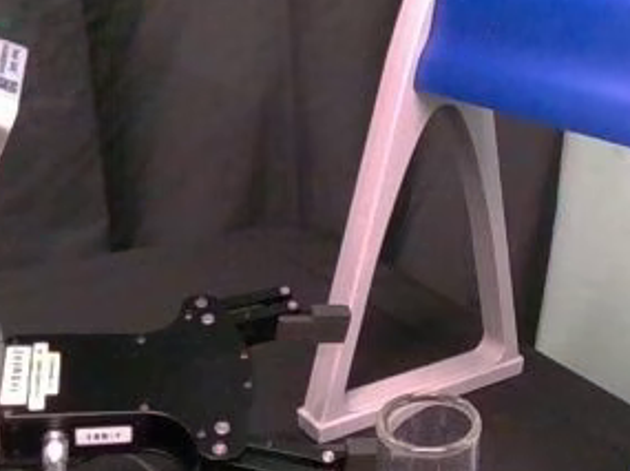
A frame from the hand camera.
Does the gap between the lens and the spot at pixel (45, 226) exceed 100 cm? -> no
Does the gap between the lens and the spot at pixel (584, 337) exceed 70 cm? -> yes
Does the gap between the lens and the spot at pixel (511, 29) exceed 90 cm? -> no
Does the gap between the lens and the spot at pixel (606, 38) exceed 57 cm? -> no
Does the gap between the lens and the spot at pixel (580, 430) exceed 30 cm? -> yes
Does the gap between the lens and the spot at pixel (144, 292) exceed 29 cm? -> yes
